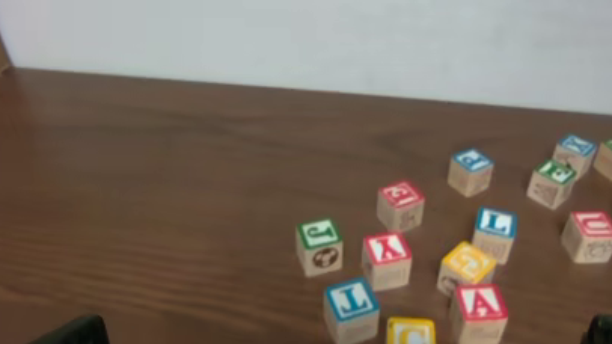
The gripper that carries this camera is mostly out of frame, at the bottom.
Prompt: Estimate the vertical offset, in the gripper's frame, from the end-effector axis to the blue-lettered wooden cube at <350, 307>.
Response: 15.3 cm down

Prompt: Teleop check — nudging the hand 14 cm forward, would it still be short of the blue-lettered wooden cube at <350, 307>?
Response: yes

